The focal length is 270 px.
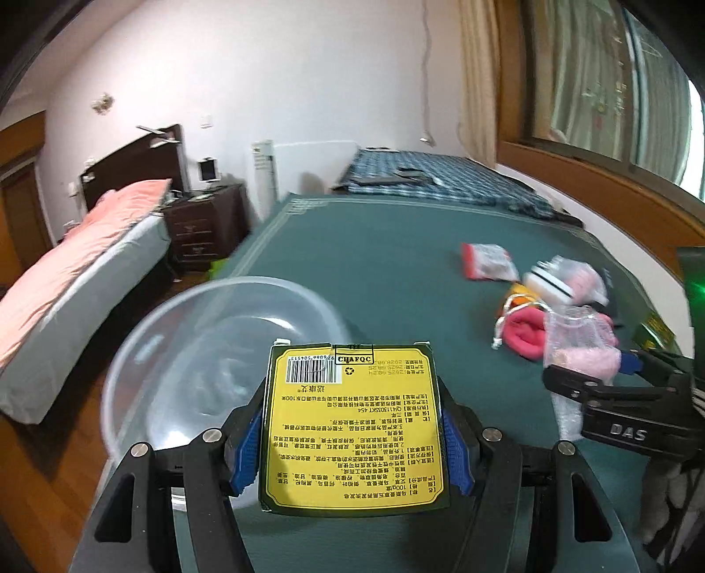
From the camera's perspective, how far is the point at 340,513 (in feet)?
0.23

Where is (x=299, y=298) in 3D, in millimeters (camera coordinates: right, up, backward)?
(-49, 11, -245)

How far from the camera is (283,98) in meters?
1.31

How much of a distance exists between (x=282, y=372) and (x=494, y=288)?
293mm

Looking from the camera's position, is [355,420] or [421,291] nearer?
[355,420]

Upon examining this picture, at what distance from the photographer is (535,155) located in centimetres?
69.9

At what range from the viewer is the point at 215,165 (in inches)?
57.78

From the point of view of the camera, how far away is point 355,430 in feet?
0.28

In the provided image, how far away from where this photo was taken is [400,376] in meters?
0.10

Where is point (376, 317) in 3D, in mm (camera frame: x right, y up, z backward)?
(23, -7, -270)

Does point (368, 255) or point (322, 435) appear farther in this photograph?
point (368, 255)

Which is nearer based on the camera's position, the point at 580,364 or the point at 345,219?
the point at 580,364

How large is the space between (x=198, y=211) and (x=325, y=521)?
1.80 meters

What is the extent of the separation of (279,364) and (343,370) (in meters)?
0.03

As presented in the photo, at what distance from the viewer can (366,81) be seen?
121.3cm

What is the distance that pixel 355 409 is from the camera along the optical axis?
90mm

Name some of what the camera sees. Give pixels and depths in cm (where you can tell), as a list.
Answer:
- yellow-labelled box (354, 425): 8.7 cm
- clear plastic bowl (211, 326)
- green counter (396, 273): 32.8 cm
